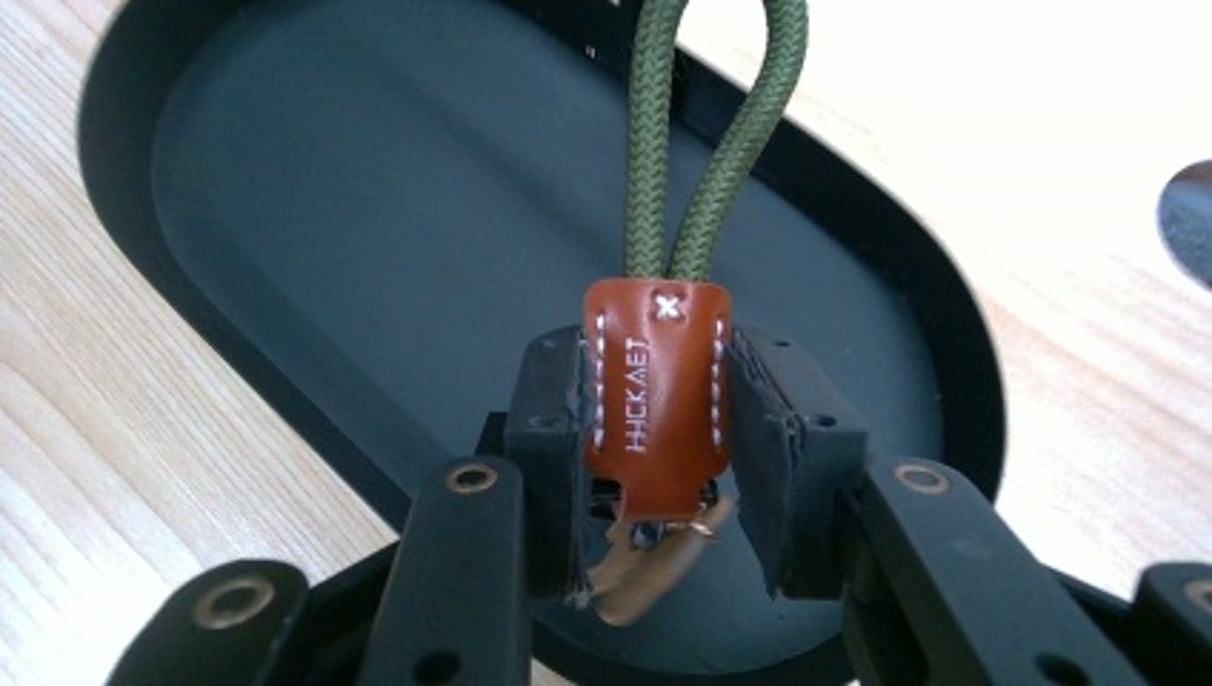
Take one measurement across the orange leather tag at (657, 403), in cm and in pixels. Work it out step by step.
Real size ≈ 3.7 cm
Opposite edges: (657, 281), (657, 518)
Size in pixels = 518 − 281 = 237 px
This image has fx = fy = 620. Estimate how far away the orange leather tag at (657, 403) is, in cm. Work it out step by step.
Distance from the camera = focal length × real size / size in pixels = 620 × 3.7 / 237 = 9.7 cm
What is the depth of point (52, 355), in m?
0.201
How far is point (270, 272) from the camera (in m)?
0.206
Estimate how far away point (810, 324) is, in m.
0.190
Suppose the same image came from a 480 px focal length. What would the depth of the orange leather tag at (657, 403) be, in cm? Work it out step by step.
Distance from the camera = focal length × real size / size in pixels = 480 × 3.7 / 237 = 7.5 cm
